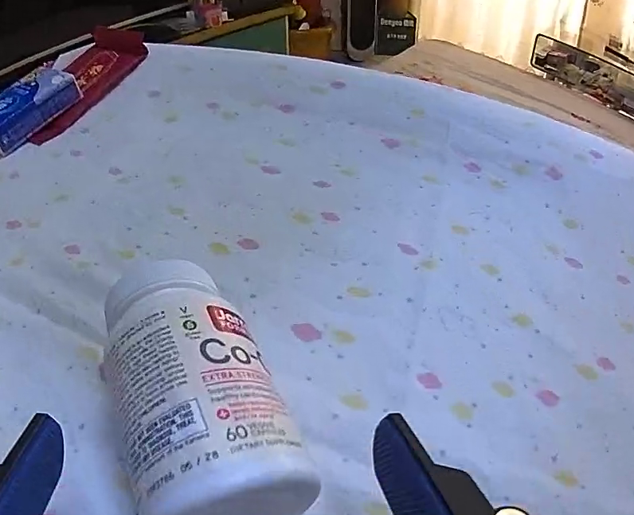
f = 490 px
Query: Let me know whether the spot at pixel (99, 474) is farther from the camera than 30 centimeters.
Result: nope
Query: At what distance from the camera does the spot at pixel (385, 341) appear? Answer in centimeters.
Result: 18.6 centimeters
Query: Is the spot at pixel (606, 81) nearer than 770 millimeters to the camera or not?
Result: nope
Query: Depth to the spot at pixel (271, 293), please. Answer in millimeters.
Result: 201 millimeters
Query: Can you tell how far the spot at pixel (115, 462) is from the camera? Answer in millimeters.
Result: 141 millimeters
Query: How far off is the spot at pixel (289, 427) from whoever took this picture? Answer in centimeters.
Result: 11.6 centimeters
